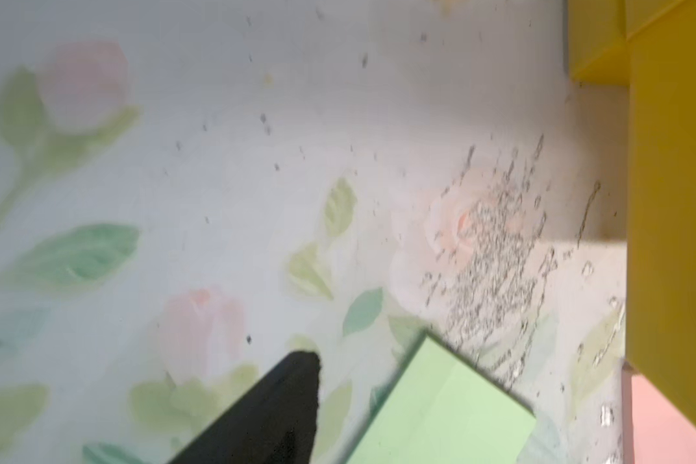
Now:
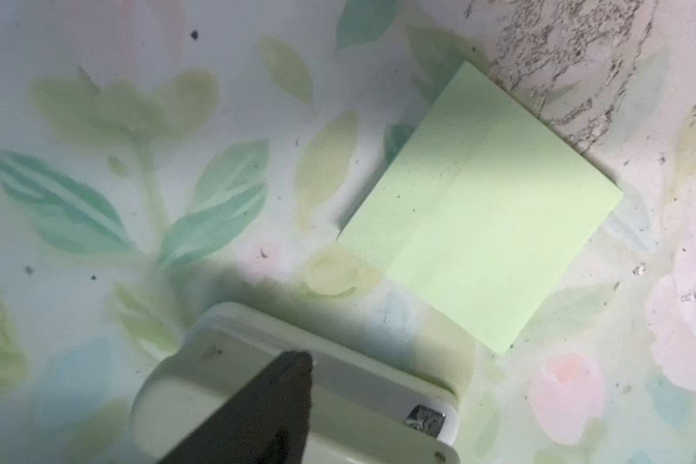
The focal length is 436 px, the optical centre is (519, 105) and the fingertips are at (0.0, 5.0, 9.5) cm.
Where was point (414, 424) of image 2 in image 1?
out of view
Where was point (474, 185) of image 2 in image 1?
[433, 428]
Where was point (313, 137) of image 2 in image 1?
[321, 403]
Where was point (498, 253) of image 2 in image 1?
out of view
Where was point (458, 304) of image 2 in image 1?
out of view
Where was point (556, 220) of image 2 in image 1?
[491, 448]
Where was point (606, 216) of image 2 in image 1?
[527, 438]
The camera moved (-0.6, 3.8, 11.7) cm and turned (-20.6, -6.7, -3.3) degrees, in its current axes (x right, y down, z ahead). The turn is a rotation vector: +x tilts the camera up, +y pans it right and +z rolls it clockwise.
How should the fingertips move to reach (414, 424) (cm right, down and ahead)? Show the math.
In image 1: out of view, so can't triangulate
Estimated depth ≈ 16.9 cm
Right of the camera ≈ -4.1 cm
Down from the camera ≈ 11.5 cm
Offset = (right, down, depth) - fingertips = (-4.1, 11.5, 16.9) - (0.0, 5.0, 9.5) = (-4.1, 6.5, 7.4) cm
Would the fingertips close on that exact spot? no
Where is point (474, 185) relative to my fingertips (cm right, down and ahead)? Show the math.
In image 1: (433, 428)
Lens distortion: small, but non-square pixels can throw off triangulation
Estimated depth ≈ 16.0 cm
Right of the camera = (x - centre x) × depth / focal length = (474 - 519) × 16.0 / 436 = -1.7 cm
Down from the camera = (y - centre y) × depth / focal length = (185 - 105) × 16.0 / 436 = 2.9 cm
Offset = (right, down, depth) - fingertips = (-1.7, 2.9, 16.0) - (0.0, 5.0, 9.5) = (-1.7, -2.1, 6.5) cm
Would the fingertips close on that exact spot? no
